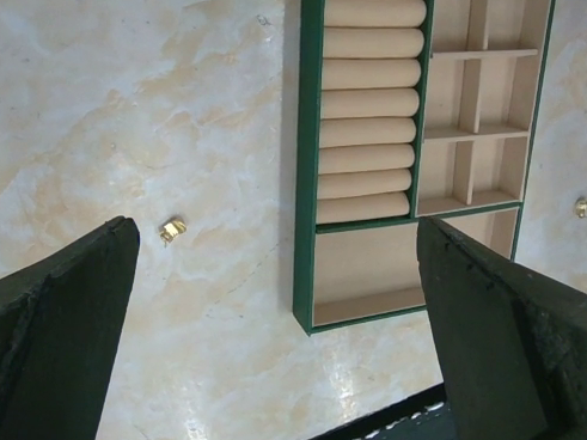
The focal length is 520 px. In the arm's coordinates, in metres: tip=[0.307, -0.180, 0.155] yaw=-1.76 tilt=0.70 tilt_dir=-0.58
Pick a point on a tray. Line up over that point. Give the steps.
Tray: pixel (306, 138)
Spot straight below the gripper: (195, 139)
Offset right in the image ≈ 0.061 m
Offset up in the image ≈ -0.001 m
Image right, in the arm's axes = (cos(yaw), sin(yaw)) = (cos(-1.76), sin(-1.76)) = (-0.188, -0.982)
Image up, in the arm's axes = (-sin(yaw), cos(yaw)) = (0.982, -0.188)
Move = offset right * image right + offset up * image up = 0.061 * (-0.188, -0.982) + (-0.001) * (0.982, -0.188) = (-0.012, -0.060) m
Target = tip + move = (0.307, -0.180) + (-0.012, -0.060) = (0.295, -0.240) m
Distance to move = sqrt((-0.012)^2 + (-0.060)^2) = 0.061 m
Lined up before the move (within 0.02 m)? 0.061 >= 0.02, so no
